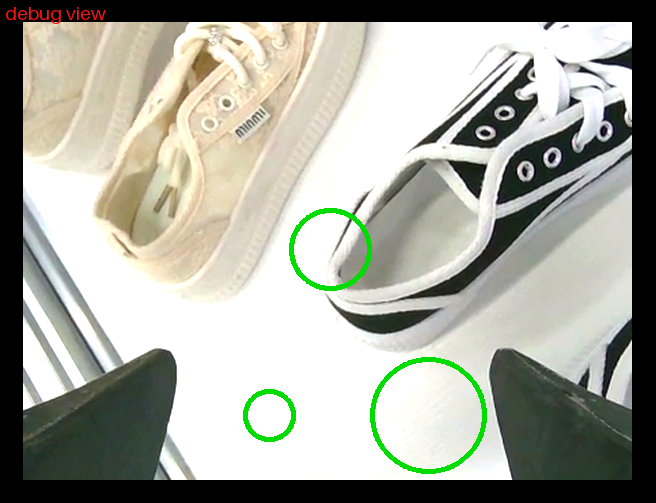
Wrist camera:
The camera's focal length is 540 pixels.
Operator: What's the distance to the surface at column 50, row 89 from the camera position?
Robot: Approx. 12.7 in
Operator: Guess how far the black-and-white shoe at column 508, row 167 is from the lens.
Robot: Approx. 9.0 in
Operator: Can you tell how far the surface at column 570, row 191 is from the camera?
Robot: Approx. 9.6 in
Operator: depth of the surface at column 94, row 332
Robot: Approx. 15.3 in
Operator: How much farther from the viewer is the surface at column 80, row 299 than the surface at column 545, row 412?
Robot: Approx. 11.4 in
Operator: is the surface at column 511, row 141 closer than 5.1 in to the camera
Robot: No
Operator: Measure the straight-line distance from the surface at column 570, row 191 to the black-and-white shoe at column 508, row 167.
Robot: Approx. 1.5 in
